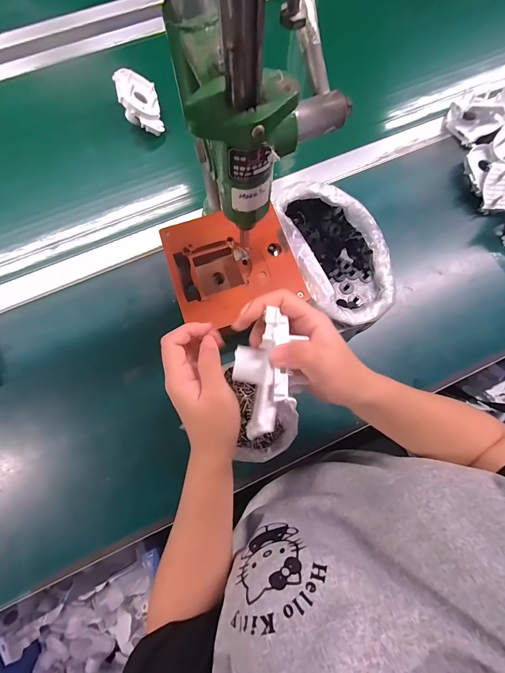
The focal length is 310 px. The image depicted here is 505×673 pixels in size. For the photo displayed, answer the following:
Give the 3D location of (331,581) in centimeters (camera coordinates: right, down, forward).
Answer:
(5.8, 18.1, 22.7)

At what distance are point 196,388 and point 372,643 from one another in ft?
0.664

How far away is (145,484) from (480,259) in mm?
566

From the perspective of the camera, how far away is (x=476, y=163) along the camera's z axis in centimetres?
48.2

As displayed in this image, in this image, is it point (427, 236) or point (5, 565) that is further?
point (427, 236)

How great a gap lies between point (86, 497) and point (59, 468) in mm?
50

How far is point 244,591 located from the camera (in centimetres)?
24.4

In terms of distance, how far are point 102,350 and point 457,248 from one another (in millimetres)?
545

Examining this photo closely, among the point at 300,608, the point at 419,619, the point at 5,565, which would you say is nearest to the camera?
the point at 419,619

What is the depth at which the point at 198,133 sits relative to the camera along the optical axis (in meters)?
0.194

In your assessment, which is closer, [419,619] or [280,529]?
[419,619]

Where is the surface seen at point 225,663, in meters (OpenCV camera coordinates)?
(-0.020, 0.234, 0.220)

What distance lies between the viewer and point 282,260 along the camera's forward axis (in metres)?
0.378

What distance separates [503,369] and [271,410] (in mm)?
783

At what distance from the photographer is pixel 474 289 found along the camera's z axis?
1.481 ft

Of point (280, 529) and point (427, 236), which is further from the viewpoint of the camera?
point (427, 236)

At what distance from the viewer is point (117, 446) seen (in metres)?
0.394

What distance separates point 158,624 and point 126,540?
0.106m

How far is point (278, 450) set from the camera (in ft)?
1.133

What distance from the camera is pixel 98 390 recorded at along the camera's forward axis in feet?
1.356

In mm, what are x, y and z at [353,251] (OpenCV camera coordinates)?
(149, -126, 451)

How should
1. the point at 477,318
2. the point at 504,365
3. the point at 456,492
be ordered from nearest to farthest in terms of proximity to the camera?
1. the point at 456,492
2. the point at 477,318
3. the point at 504,365

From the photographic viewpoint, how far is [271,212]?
1.289 ft
